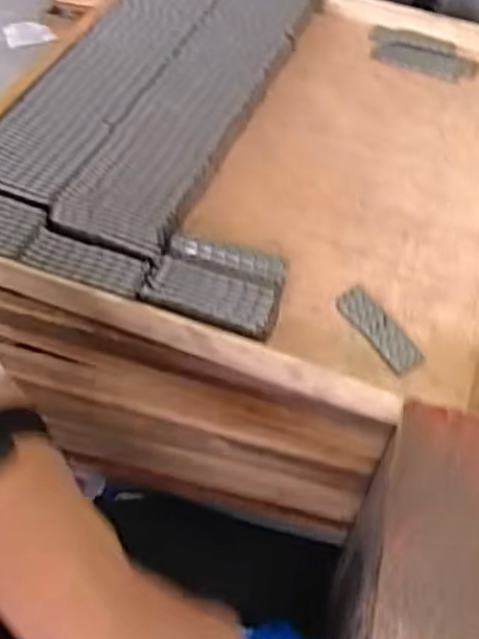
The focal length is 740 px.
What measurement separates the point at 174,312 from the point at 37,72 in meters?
0.258

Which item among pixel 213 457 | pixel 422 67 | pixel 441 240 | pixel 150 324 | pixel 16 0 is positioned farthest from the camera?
pixel 16 0

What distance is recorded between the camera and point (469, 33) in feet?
2.090

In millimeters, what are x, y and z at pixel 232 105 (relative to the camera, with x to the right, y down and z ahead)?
(-6, -163, 551)

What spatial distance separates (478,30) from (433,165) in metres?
0.181

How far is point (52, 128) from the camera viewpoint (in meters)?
0.539

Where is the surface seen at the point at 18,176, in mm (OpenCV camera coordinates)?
(-152, -99, 516)

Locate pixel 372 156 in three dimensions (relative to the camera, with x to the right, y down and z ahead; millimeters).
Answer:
(103, -127, 559)

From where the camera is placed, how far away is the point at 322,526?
0.601 metres

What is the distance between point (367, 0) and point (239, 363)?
0.399m

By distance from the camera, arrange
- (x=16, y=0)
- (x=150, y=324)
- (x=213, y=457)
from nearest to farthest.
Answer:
1. (x=150, y=324)
2. (x=213, y=457)
3. (x=16, y=0)

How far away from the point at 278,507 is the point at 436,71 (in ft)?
1.286

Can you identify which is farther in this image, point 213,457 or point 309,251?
point 213,457

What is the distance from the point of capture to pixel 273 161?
54.8 cm

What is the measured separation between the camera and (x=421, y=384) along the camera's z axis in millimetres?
446

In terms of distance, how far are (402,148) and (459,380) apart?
0.696ft

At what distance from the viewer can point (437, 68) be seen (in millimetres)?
624

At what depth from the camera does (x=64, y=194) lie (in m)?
0.503

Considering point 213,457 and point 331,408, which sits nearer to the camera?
point 331,408

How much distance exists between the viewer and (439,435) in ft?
1.281

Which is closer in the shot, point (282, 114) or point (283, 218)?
point (283, 218)

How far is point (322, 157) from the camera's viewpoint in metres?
0.553

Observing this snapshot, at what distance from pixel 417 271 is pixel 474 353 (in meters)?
0.069
